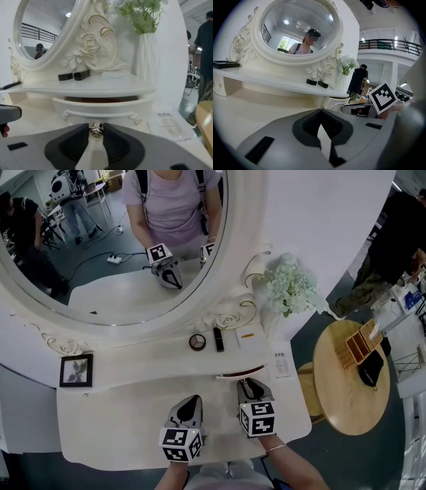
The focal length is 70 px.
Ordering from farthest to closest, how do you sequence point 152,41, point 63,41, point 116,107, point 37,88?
point 63,41
point 152,41
point 37,88
point 116,107

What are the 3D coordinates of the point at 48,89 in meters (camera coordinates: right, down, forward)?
(-0.121, 0.010, 0.120)

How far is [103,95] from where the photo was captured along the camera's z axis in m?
0.10

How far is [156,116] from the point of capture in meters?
0.15

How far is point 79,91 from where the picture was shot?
0.11 metres

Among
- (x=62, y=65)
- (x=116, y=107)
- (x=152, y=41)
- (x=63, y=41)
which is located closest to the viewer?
(x=116, y=107)

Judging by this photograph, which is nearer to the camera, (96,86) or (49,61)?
(96,86)

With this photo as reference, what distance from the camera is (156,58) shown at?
0.17 m

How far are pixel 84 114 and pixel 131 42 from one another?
240mm

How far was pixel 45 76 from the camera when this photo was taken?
0.24 m

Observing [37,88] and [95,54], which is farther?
[95,54]

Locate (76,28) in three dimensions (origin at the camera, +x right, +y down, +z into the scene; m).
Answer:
(-0.089, -0.179, 0.180)

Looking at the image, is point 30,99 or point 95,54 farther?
point 30,99

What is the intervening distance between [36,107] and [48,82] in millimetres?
119

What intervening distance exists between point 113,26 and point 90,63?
5.33 inches

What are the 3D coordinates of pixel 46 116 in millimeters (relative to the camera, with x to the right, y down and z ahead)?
(-173, 94, 155)

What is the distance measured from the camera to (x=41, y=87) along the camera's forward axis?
0.464 feet

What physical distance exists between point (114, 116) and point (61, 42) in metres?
0.26

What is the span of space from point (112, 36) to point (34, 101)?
1.360 ft

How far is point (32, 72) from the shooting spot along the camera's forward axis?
0.770ft

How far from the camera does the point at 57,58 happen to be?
211 millimetres

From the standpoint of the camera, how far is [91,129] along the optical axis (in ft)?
0.31

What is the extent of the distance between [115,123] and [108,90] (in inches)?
2.07
